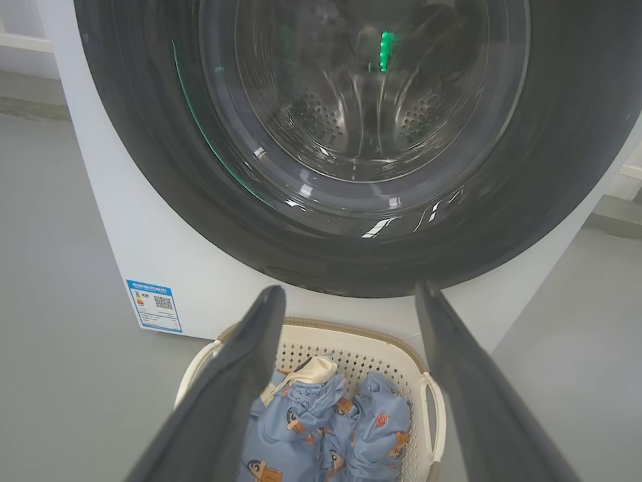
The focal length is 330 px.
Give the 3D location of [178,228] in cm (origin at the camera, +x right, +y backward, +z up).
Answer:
(-17.1, -41.7, 1.5)

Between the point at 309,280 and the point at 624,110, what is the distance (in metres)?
0.339

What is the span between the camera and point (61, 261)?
2.227 ft

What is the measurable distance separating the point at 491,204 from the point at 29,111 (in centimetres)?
143.1

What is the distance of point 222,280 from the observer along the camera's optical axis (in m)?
0.461

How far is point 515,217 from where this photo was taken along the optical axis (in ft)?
0.995

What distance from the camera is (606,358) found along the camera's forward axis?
0.619 m

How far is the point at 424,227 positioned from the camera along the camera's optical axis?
34.3cm

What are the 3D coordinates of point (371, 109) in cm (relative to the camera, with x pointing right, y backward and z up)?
(5.5, -34.5, 14.2)

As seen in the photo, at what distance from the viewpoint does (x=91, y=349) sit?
0.540m

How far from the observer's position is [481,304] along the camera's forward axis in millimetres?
430

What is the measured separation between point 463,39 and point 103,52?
0.312m

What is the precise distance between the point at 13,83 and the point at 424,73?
150.9cm

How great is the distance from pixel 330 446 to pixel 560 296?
2.259ft

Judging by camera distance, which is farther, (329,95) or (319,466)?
(319,466)

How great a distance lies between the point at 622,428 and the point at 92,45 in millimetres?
896

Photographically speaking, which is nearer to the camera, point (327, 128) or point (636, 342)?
point (327, 128)

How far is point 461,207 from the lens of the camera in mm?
324

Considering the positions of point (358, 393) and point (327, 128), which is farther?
point (358, 393)

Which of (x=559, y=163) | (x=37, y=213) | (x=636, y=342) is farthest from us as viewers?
(x=37, y=213)

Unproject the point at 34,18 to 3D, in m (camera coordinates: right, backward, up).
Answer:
(-0.843, -0.980, 0.654)

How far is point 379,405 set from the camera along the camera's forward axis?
0.396m

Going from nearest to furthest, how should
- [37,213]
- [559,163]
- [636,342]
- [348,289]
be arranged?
[559,163]
[348,289]
[636,342]
[37,213]
